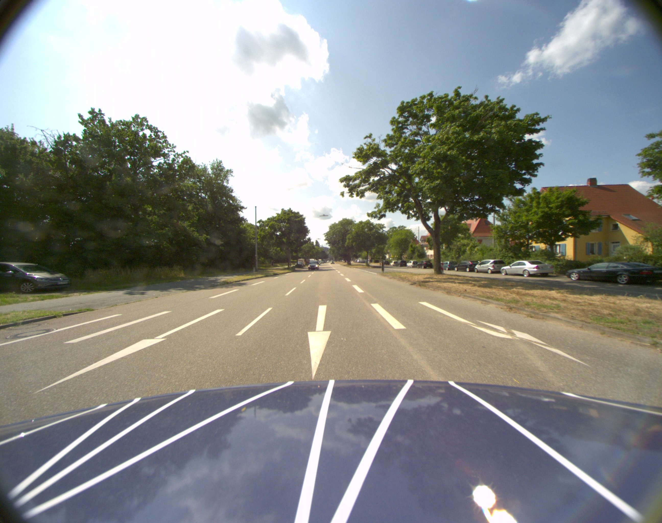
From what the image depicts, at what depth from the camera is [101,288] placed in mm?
14698

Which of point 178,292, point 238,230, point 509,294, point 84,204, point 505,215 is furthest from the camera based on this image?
point 238,230

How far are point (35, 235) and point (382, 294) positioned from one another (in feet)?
78.9

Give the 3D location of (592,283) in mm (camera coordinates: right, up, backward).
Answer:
(16892, -1225, -15105)

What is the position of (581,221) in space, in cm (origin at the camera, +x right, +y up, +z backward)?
(2127, 367, -1981)

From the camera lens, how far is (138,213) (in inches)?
941

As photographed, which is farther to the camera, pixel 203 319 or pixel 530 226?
pixel 530 226

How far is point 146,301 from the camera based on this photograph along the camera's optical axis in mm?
11279

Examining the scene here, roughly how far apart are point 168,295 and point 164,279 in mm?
9697

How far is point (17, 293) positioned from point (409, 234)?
69.2 metres

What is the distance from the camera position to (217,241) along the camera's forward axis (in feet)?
113

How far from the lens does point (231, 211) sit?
36727 millimetres

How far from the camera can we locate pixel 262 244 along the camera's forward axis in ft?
153

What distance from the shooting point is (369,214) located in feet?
70.7

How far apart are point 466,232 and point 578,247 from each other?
1717 cm

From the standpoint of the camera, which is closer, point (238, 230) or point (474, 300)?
point (474, 300)

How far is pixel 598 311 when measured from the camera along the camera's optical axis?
584cm

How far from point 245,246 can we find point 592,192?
49323 mm

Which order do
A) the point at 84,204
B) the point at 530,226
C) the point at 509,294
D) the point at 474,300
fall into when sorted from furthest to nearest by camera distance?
the point at 530,226, the point at 84,204, the point at 509,294, the point at 474,300

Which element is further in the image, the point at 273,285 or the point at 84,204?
the point at 84,204

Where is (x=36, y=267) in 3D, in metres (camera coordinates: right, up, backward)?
(-16.87, -0.21, -13.25)

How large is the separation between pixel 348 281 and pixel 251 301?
26.4ft

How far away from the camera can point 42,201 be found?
56.2 feet
